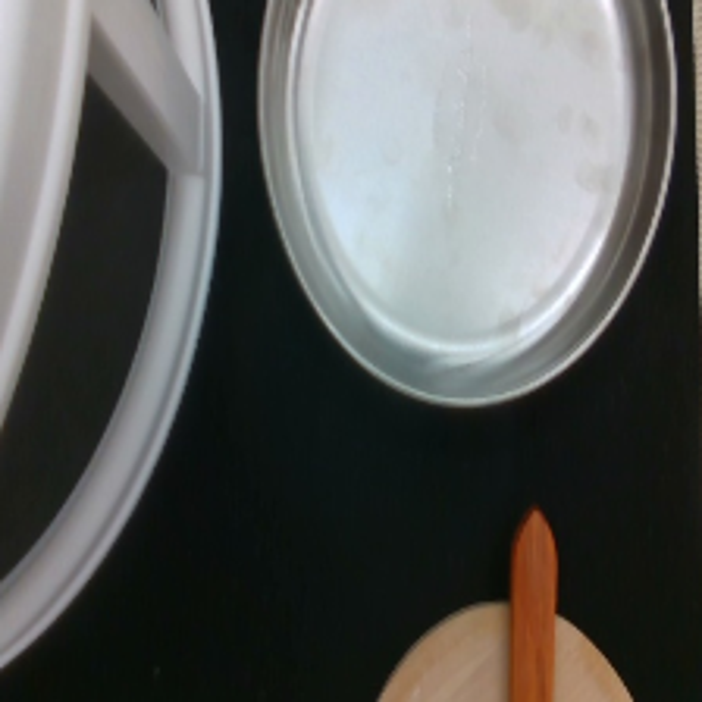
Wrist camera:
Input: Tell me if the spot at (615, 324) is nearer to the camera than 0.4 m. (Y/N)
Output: Y.
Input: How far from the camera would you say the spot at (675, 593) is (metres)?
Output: 0.317 m.
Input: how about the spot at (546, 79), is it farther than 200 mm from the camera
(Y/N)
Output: Y.
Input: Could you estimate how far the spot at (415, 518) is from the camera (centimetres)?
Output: 31.7 cm.
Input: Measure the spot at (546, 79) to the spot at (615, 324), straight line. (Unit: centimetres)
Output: 7.4 cm.
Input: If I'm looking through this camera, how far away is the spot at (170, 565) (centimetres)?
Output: 31.6 cm.
